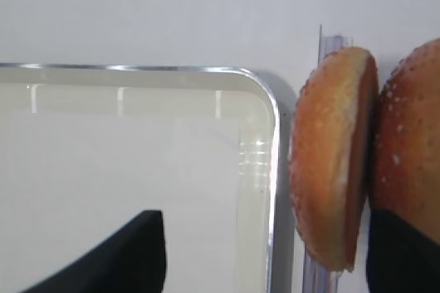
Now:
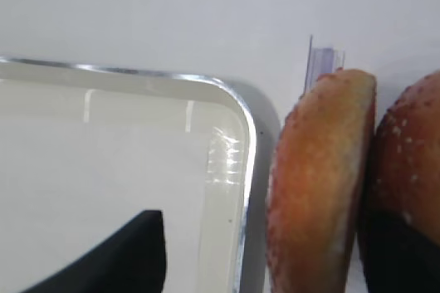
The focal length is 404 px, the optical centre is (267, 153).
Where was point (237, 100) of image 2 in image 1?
[262, 85]
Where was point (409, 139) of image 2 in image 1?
[397, 98]
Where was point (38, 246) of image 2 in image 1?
[102, 223]
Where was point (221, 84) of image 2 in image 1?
[247, 73]
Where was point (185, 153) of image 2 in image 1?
[220, 136]
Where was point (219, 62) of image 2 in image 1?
[244, 56]
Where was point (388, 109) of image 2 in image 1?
[387, 80]
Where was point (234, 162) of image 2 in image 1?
[262, 143]
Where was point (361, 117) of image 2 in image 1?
[355, 81]
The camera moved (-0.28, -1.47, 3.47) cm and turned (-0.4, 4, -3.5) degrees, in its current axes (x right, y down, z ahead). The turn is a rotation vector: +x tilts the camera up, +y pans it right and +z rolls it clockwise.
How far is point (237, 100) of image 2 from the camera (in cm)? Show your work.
Match in image 1: (262, 85)
Lens distortion: small
Corrected for the turn = (262, 85) rotated by (0.4, -4, 3.5) degrees = (238, 81)
Shift in y = 81 - 100 = -19 px
Pixels from centre = 81 - 153 = -72 px
Depth = (focal length * move down - pixels from centre * move ahead) / shift = (404 * (-1.47) - (-72) * 3.47) / (-19) = (-593.88 - (-249.84)) / (-19) = -344.04 / (-19) = 18.1 cm
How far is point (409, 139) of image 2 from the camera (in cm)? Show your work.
Match in image 1: (397, 98)
Lens distortion: small
Corrected for the turn = (397, 98) rotated by (0.4, -4, 3.5) degrees = (370, 103)
Shift in x = 370 - 409 = -39 px
Pixels from centre = 370 - 267 = 103 px
Depth = (focal length * move right - pixels from centre * move ahead) / shift = (404 * (-0.28) - 103 * 3.47) / (-39) = (-113.12 - 357.41) / (-39) = -470.53 / (-39) = 12.1 cm
